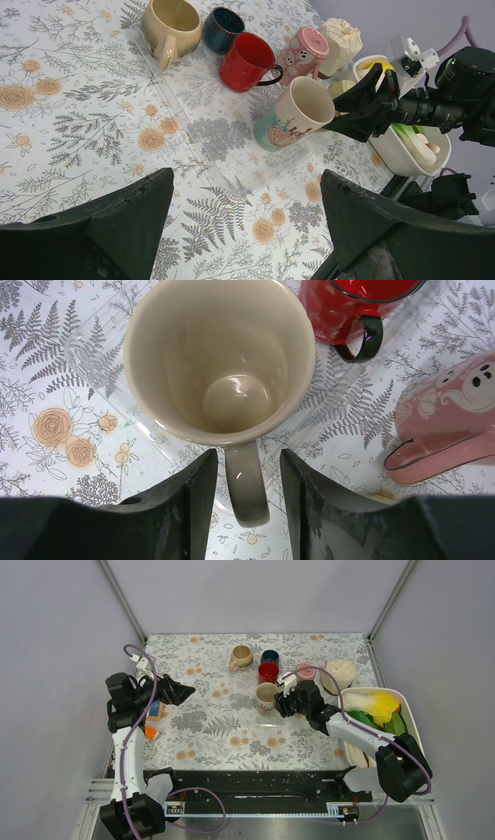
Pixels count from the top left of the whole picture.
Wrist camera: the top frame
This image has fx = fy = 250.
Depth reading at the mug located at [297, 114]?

0.390 m

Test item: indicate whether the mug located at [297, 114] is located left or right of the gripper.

Right

